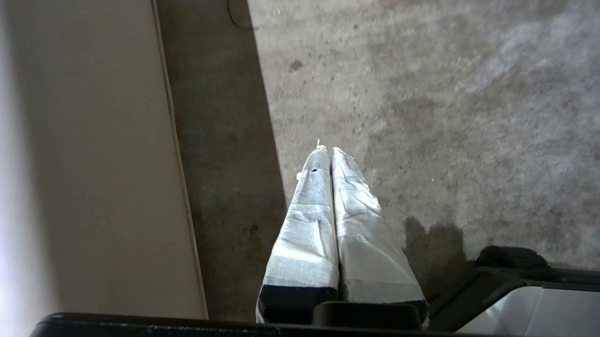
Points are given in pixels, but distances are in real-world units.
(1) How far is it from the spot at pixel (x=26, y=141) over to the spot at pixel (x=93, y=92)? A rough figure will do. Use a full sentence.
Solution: The distance separating the spot at pixel (x=26, y=141) and the spot at pixel (x=93, y=92) is roughly 0.09 m.
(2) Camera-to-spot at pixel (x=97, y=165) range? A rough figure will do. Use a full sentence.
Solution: The spot at pixel (x=97, y=165) is at a depth of 0.25 m.
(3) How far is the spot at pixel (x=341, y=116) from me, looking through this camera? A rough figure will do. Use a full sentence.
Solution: Relative to the camera, the spot at pixel (x=341, y=116) sits at a depth of 0.60 m.
